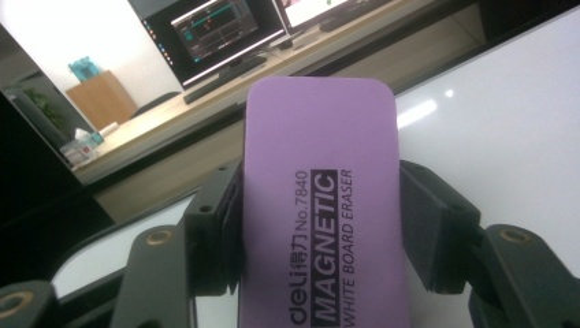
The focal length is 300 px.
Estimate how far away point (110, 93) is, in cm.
392.2
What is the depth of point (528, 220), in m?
0.108
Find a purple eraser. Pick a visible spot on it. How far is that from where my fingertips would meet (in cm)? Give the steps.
Where the fingertips would meet: at (315, 183), depth ≈ 11.4 cm
Purple eraser: at (323, 276), depth ≈ 8.2 cm
Forward = object depth - fingertip depth = 8.2 - 11.4 = -3.2 cm
Right of the fingertips ≈ 0.0 cm
Down from the fingertips ≈ 2.4 cm
Distance = √(forward² + right² + down²) = √((-3.2)² + 0.0² + 2.4²) = 4.0 cm
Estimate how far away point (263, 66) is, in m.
1.415
